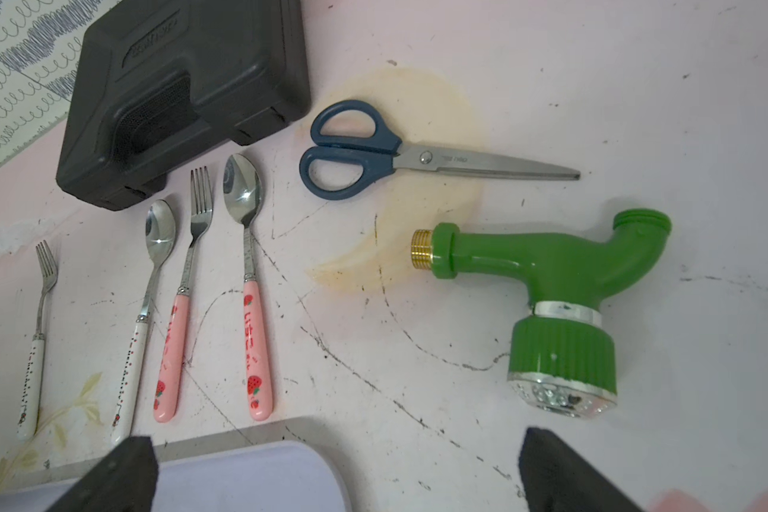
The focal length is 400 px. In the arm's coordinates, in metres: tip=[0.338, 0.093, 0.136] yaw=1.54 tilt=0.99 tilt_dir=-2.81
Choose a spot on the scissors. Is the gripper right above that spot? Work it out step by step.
Scissors: at (380, 151)
Spot straight below the gripper: (454, 443)
Gap right in the image ≈ -0.025 m
Gap up in the image ≈ 0.156 m
Image right, in the arm's axes = (cos(yaw), sin(yaw)) = (cos(1.54), sin(1.54)) = (0.031, 1.000)
Image up, in the arm's axes = (-sin(yaw), cos(yaw)) = (-1.000, 0.031)
Move = gap right * image right + gap up * image up = -0.025 * (0.031, 1.000) + 0.156 * (-1.000, 0.031) = (-0.157, -0.020) m
Target = tip + move = (0.338, 0.093) + (-0.157, -0.020) = (0.181, 0.073) m
Distance to move = sqrt((-0.157)^2 + (-0.020)^2) = 0.158 m
Lined up (within 0.02 m)? 0.158 >= 0.02, so no
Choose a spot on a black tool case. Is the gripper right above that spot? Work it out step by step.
Black tool case: at (193, 57)
Spot straight below the gripper: (454, 443)
Gap right in the image ≈ -0.143 m
Gap up in the image ≈ 0.236 m
Image right, in the arm's axes = (cos(yaw), sin(yaw)) = (cos(1.54), sin(1.54)) = (0.031, 1.000)
Image up, in the arm's axes = (-sin(yaw), cos(yaw)) = (-1.000, 0.031)
Move = gap right * image right + gap up * image up = -0.143 * (0.031, 1.000) + 0.236 * (-1.000, 0.031) = (-0.240, -0.136) m
Target = tip + move = (0.338, 0.093) + (-0.240, -0.136) = (0.098, -0.043) m
Distance to move = sqrt((-0.240)^2 + (-0.136)^2) = 0.276 m
Lined up (within 0.02 m)? 0.276 >= 0.02, so no
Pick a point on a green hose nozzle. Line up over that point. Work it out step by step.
Green hose nozzle: at (561, 359)
Spot straight below the gripper: (454, 443)
Gap right in the image ≈ 0.052 m
Gap up in the image ≈ 0.029 m
Image right, in the arm's axes = (cos(yaw), sin(yaw)) = (cos(1.54), sin(1.54)) = (0.031, 1.000)
Image up, in the arm's axes = (-sin(yaw), cos(yaw)) = (-1.000, 0.031)
Move = gap right * image right + gap up * image up = 0.052 * (0.031, 1.000) + 0.029 * (-1.000, 0.031) = (-0.027, 0.053) m
Target = tip + move = (0.338, 0.093) + (-0.027, 0.053) = (0.311, 0.146) m
Distance to move = sqrt((-0.027)^2 + 0.053^2) = 0.059 m
Lined up before moving (within 0.02 m)? 0.059 >= 0.02, so no
